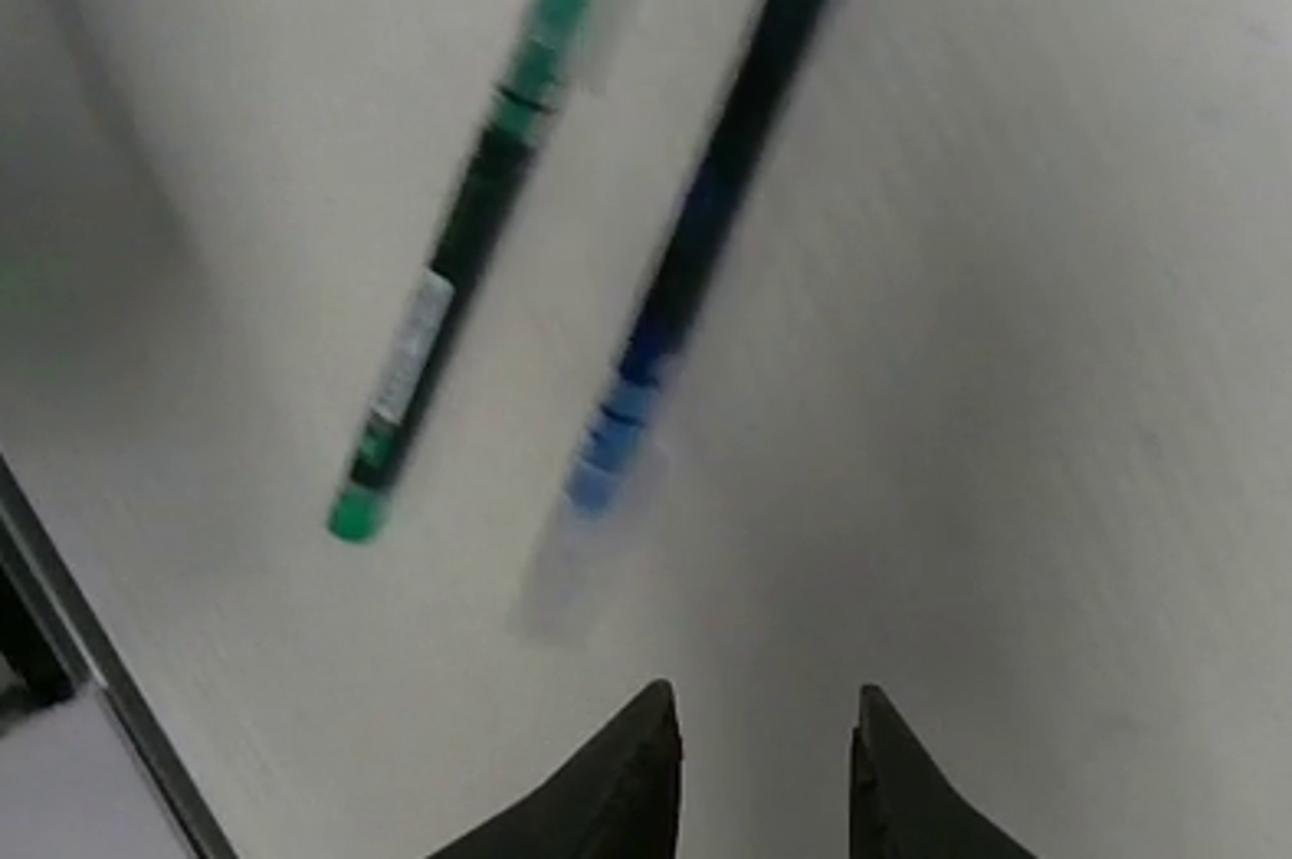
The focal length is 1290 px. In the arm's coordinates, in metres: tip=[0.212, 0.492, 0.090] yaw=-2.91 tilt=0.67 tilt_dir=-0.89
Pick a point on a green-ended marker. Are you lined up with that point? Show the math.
Green-ended marker: pixel (529, 99)
Going straight down, the gripper lands at: (922, 548)
Offset right in the image ≈ -0.064 m
Offset up in the image ≈ 0.072 m
Image right, in the arm's axes = (cos(yaw), sin(yaw)) = (cos(-2.91), sin(-2.91)) = (-0.973, -0.230)
Image up, in the arm's axes = (-sin(yaw), cos(yaw)) = (0.230, -0.973)
Move = offset right × image right + offset up × image up = -0.064 × (-0.973, -0.230) + 0.072 × (0.230, -0.973) = (0.079, -0.055) m
Goal = tip + move = (0.212, 0.492) + (0.079, -0.055) = (0.291, 0.437) m
Length of the move = √(0.079² + (-0.055)²) = 0.096 m
Lined up (within 0.02 m)? 0.096 ≥ 0.02, so no
